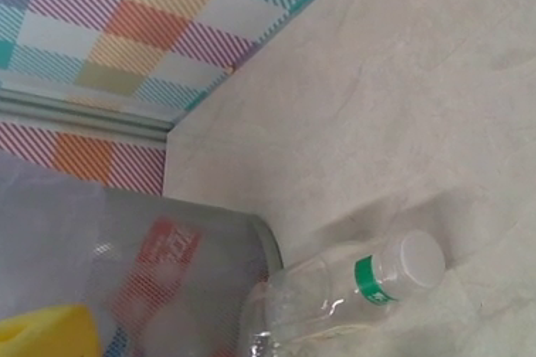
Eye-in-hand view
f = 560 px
**Question:** Which way, left or right, is the wrong direction to pan the camera to centre the bin at pixel (16, 237)?
**Answer:** right

**Question:** Suppose the bin at pixel (16, 237) gets flicked horizontally so it crosses the whole picture before leaving. Does it go left or right?
**Answer:** right

